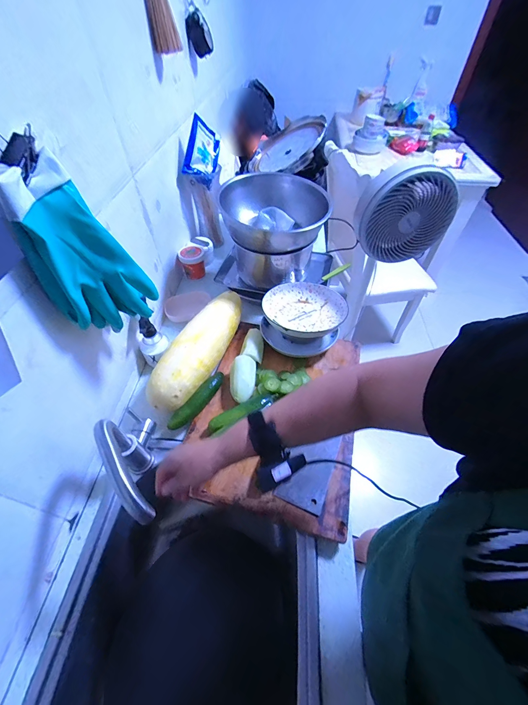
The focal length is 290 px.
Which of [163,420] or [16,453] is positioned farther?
[163,420]

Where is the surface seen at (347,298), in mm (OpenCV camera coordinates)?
(471, -305, 1658)

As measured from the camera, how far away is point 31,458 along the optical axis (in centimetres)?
41.4

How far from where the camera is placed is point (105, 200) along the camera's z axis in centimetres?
52.8

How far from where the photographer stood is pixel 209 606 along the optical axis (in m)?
0.52

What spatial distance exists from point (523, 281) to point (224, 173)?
2.09 meters

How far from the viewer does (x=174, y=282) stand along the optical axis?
887 millimetres

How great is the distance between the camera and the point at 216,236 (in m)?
1.04

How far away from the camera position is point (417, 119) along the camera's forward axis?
1950 mm

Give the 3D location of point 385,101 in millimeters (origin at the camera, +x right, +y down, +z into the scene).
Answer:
(871, -1801, 2104)

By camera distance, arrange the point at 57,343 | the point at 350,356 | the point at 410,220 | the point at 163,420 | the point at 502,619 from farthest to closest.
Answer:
the point at 410,220
the point at 350,356
the point at 163,420
the point at 57,343
the point at 502,619

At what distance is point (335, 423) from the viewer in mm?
385

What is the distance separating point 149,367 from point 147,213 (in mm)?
368

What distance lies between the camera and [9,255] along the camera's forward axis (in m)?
0.30

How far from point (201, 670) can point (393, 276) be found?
1.64 metres

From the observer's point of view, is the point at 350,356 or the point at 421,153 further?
the point at 421,153

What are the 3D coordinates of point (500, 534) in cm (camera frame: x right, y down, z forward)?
(16.9, 13.0, 21.0)

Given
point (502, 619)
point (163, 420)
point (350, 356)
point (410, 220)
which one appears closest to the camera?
point (502, 619)

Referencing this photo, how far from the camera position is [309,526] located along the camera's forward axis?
48.2cm

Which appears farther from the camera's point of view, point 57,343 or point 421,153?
point 421,153

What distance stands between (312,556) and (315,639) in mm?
99

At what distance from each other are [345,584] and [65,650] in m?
0.42

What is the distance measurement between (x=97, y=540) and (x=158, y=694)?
0.24m
